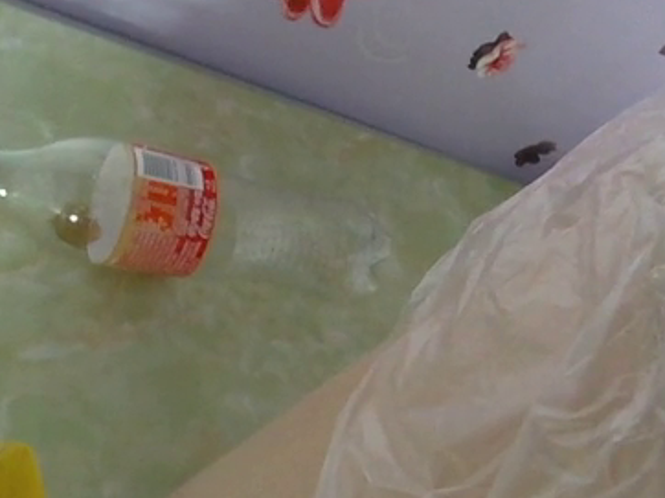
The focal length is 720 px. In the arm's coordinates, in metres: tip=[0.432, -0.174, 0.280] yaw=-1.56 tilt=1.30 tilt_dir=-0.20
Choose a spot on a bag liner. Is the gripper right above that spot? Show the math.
Bag liner: pixel (566, 396)
Going straight down, the gripper lands at: (390, 436)
Gap right in the picture ≈ 0.008 m
Gap up in the picture ≈ -0.001 m
Picture right, in the arm's axes = (cos(yaw), sin(yaw)) = (cos(-1.56), sin(-1.56)) = (0.011, -1.000)
Picture up, in the arm's axes = (-sin(yaw), cos(yaw)) = (1.000, 0.011)
Move = gap right × picture right + gap up × picture up = 0.008 × (0.011, -1.000) + (-0.001) × (1.000, 0.011) = (-0.001, -0.008) m
Target = tip + move = (0.432, -0.174) + (-0.001, -0.008) = (0.431, -0.182) m
Distance to move = √((-0.001)² + (-0.008)²) = 0.008 m
Lined up (within 0.02 m)? 0.008 < 0.02, so yes
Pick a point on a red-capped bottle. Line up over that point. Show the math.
Red-capped bottle: pixel (98, 206)
Going straight down, the gripper lands at: (390, 436)
Gap right in the picture ≈ -0.008 m
Gap up in the picture ≈ 0.189 m
Picture right, in the arm's axes = (cos(yaw), sin(yaw)) = (cos(-1.56), sin(-1.56)) = (0.011, -1.000)
Picture up, in the arm's axes = (-sin(yaw), cos(yaw)) = (1.000, 0.011)
Move = gap right × picture right + gap up × picture up = -0.008 × (0.011, -1.000) + 0.189 × (1.000, 0.011) = (0.189, 0.010) m
Target = tip + move = (0.432, -0.174) + (0.189, 0.010) = (0.621, -0.164) m
Distance to move = √(0.189² + 0.010²) = 0.189 m
Lined up before the move (within 0.02 m)? 0.189 ≥ 0.02, so no
